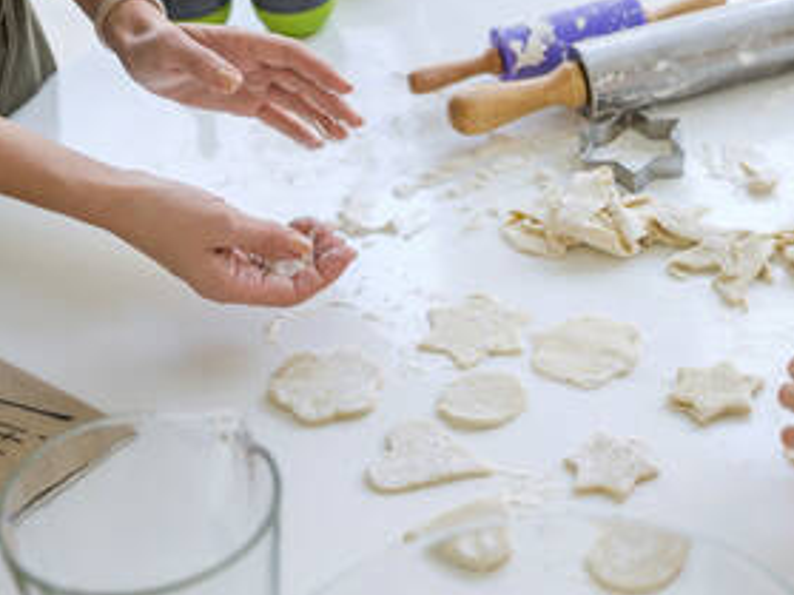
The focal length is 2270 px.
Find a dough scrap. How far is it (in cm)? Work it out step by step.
Position in the image: (599, 220)
Edge pixels: (505, 220), (701, 220)
Size in pixels = 701 - 505 = 196 px
True size ~ 12.5 cm
Distance from the camera = focal length * true size / size in pixels = 2270 * 12.5 / 196 = 144.8 cm
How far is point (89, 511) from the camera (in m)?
1.17
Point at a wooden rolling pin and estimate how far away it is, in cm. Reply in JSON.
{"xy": [556, 38], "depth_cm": 160.7}
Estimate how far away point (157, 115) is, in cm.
162.0
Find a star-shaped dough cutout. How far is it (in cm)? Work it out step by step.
Position in the image: (473, 331)
Edge pixels: (425, 337), (525, 325)
Size in pixels = sqrt((525 - 425)**2 + (337 - 325)**2) = 101 px
True size ~ 6.1 cm
Distance from the camera = focal length * true size / size in pixels = 2270 * 6.1 / 101 = 137.1 cm
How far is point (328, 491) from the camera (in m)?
1.27
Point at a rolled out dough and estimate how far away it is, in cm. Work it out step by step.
Position in the image: (422, 459)
Edge pixels: (368, 468), (479, 459)
Size in pixels = sqrt((479 - 368)**2 + (468 - 459)**2) = 111 px
True size ~ 6.2 cm
Distance from the camera = focal length * true size / size in pixels = 2270 * 6.2 / 111 = 126.8 cm
